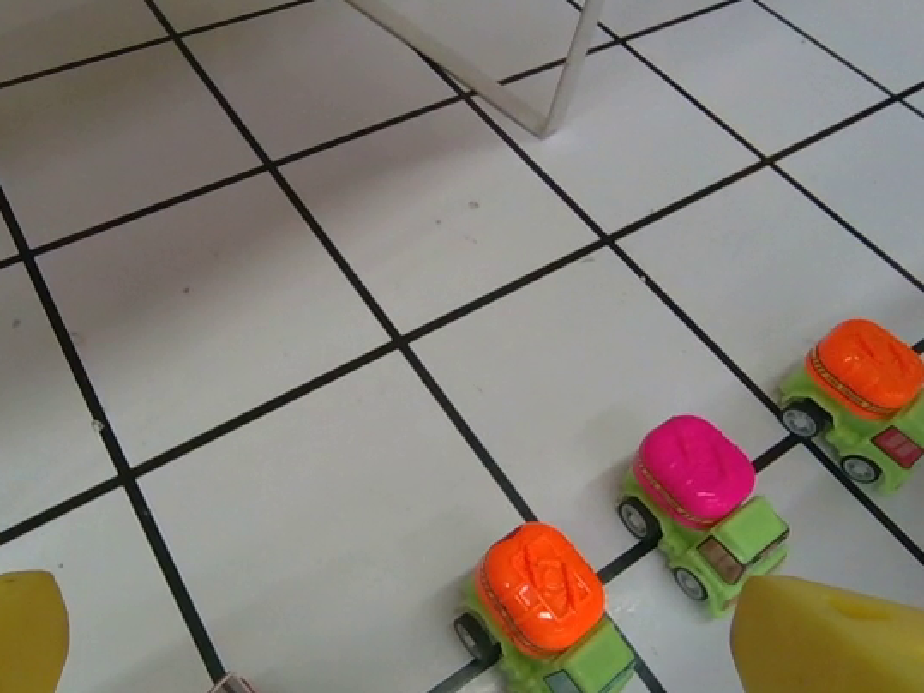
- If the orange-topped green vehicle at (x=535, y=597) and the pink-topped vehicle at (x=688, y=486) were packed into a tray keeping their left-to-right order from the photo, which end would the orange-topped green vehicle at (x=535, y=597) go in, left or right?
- left
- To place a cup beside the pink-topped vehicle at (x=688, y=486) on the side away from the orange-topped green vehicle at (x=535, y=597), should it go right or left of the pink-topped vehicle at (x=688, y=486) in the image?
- right
